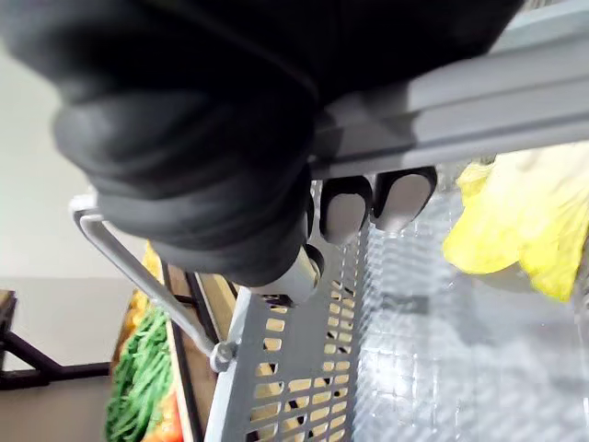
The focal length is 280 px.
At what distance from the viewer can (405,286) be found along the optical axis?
31.3cm

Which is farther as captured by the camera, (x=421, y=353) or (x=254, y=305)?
(x=421, y=353)

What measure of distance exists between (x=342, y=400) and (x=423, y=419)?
74 mm

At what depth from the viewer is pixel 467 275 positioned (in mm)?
279

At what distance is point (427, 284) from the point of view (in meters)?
0.300

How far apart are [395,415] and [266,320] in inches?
7.02

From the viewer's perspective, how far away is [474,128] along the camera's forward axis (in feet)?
0.203

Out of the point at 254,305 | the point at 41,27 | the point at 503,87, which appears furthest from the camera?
the point at 254,305

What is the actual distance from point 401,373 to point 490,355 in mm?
80

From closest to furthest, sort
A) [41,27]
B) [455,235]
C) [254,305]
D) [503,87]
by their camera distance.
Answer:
[41,27], [503,87], [254,305], [455,235]

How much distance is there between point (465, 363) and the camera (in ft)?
0.833

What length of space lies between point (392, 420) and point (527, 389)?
0.384 feet

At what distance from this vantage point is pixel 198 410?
0.416 metres

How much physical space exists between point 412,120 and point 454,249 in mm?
250

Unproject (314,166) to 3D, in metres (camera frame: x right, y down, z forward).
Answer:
(0.007, -0.018, 0.075)

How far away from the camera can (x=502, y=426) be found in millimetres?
223

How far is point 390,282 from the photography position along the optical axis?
323 mm

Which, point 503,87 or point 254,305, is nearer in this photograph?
point 503,87

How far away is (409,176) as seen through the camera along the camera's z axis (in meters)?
0.090

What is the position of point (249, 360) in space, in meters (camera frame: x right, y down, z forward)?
(-0.025, 0.085, 0.185)

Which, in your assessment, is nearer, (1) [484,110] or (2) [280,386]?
(1) [484,110]

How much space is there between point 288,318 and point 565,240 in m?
0.212

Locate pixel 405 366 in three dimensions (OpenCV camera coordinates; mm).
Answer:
(119, 136, 281)
